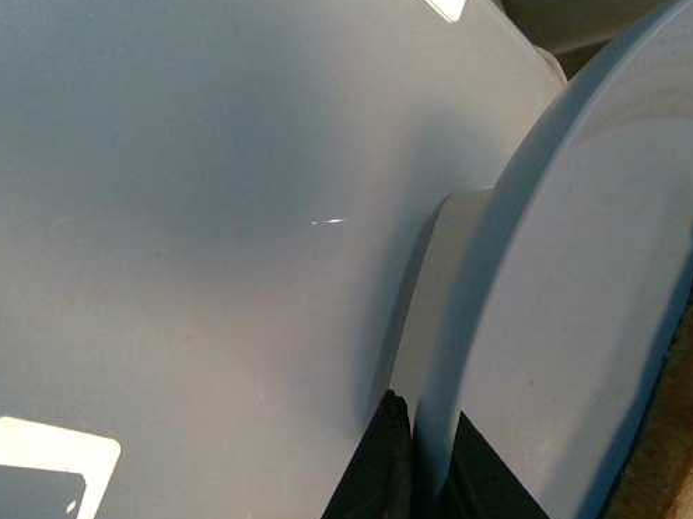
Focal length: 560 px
Estimate the distance from the camera to the surface at column 35, row 134.
1: 58cm 2: 32cm
Answer:
2
Could you work out the distance between the surface at column 672, row 281 and the surface at column 35, row 134?
1: 21cm 2: 33cm 3: 13cm
Answer:
2
Pick the farther one: the surface at column 501, row 56 or the surface at column 672, row 281.
1: the surface at column 501, row 56 2: the surface at column 672, row 281
Answer:
1
